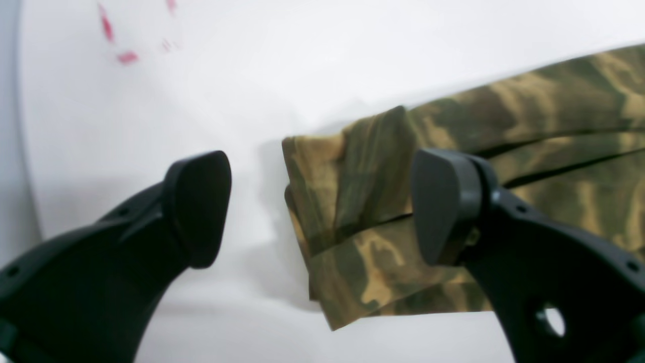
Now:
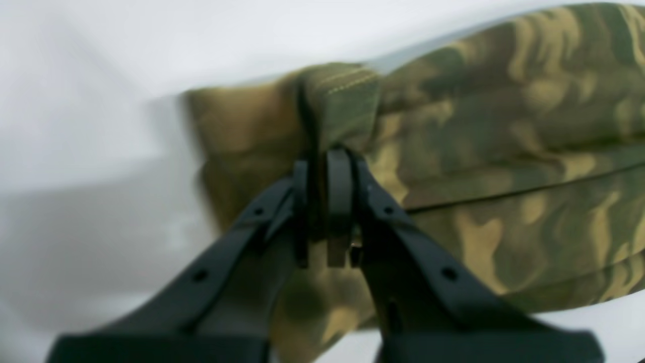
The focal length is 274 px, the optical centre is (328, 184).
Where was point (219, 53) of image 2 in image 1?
[296, 113]
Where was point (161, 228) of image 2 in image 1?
[251, 227]
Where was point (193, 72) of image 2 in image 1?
[279, 125]
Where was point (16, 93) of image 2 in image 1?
[175, 140]
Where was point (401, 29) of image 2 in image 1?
[412, 92]
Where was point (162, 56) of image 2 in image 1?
[261, 116]
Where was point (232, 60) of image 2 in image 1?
[303, 117]
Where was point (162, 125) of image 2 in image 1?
[258, 158]
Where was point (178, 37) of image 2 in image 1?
[272, 104]
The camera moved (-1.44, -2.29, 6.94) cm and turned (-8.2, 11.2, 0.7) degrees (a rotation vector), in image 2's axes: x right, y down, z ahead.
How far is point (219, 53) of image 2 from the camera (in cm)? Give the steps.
Match in image 1: (296, 113)
Lens distortion: small
Corrected for the turn = (296, 113) rotated by (8.2, -11.2, -0.7) degrees = (235, 66)
Parallax in x = 235 - 219 = 16 px
Pixels from centre = 235 - 328 = -93 px
Depth = (focal length * move right - pixels from centre * move ahead) / parallax = (274 * (-1.44) - (-93) * 6.94) / 16 = (-394.56 - (-645.42)) / 16 = 250.86 / 16 = 15.7 cm
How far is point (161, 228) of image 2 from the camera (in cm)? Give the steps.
Match in image 1: (251, 227)
Lens distortion: small
Corrected for the turn = (251, 227) rotated by (8.2, -11.2, -0.7) degrees = (191, 190)
Parallax in y = 190 - 228 = -38 px
Pixels from centre = 190 - 184 = 6 px
Depth = (focal length * move down - pixels from centre * move ahead) / parallax = (274 * (-2.29) - 6 * 6.94) / (-38) = (-627.46 - 41.64) / (-38) = -669.1 / (-38) = 17.6 cm
